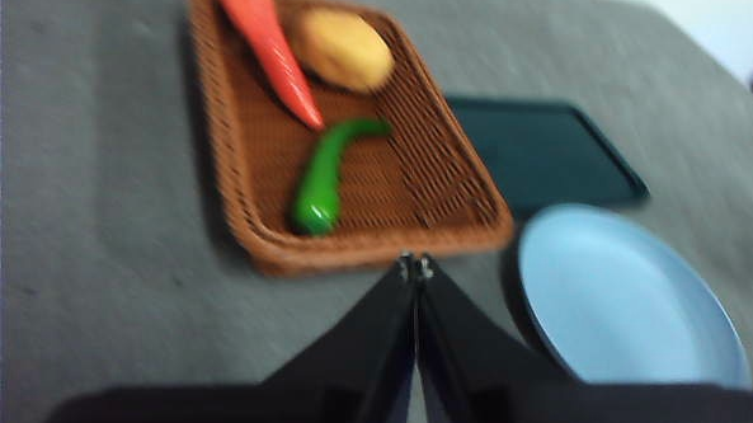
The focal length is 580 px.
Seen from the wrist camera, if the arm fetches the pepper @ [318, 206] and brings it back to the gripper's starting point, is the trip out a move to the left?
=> Yes
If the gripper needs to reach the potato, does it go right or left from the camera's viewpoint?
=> Left
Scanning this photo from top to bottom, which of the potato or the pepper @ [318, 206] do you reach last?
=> The pepper
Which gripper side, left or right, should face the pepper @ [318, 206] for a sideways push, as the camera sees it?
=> Left
